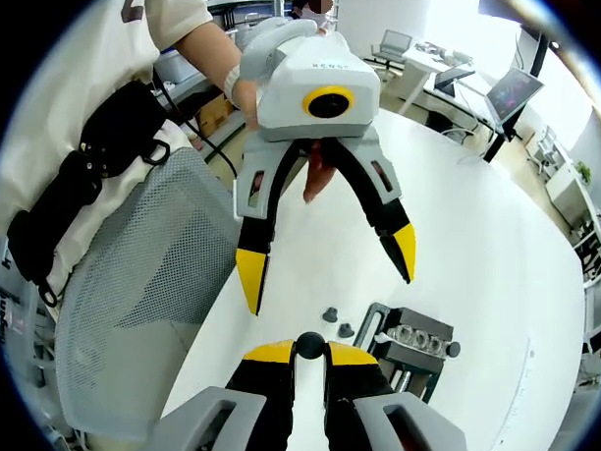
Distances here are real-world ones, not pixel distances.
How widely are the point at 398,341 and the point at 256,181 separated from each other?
0.670ft

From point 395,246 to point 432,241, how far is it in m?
0.196

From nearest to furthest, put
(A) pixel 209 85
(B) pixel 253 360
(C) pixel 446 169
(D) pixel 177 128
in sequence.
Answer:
1. (B) pixel 253 360
2. (D) pixel 177 128
3. (C) pixel 446 169
4. (A) pixel 209 85

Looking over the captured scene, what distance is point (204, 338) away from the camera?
22.6cm

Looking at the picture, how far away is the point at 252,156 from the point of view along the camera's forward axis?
13.4 centimetres

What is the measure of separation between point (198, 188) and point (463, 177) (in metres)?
0.524

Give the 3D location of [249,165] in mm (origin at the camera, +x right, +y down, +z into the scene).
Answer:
(-34, -41, 133)

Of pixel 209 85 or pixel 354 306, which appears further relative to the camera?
pixel 209 85

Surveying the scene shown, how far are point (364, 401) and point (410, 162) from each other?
1.437ft

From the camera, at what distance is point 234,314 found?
0.243 metres

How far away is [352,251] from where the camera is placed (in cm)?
28.4

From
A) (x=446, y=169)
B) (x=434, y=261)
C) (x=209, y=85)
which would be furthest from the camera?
(x=209, y=85)

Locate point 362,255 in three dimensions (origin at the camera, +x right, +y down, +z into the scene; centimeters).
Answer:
(8.7, 4.2, 27.9)

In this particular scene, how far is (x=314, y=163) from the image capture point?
185mm

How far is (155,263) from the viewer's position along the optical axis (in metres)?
0.212

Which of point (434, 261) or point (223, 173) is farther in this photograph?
point (223, 173)

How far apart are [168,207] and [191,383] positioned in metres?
0.232

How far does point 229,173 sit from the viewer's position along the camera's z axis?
4.650 ft

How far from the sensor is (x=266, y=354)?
0.265 ft

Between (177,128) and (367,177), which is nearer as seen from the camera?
(367,177)

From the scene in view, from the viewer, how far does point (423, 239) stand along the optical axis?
29.0cm

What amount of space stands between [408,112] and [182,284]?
2566mm

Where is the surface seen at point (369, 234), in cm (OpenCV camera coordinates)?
(10.2, 1.2, 29.6)
